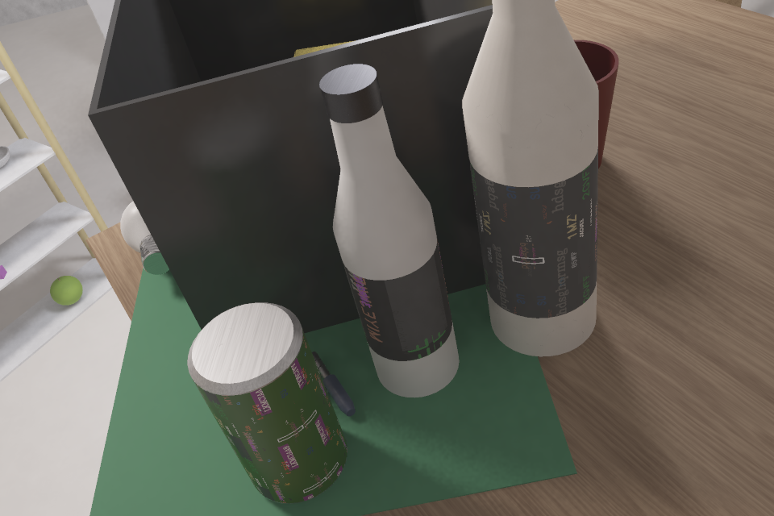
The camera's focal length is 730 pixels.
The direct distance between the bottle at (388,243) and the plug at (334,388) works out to 6 inches.
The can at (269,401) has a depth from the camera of 15 inches.
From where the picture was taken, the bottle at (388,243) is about 16 inches away.
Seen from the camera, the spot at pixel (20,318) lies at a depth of 81 inches.
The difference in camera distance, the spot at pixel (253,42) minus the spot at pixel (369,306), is 14 inches.
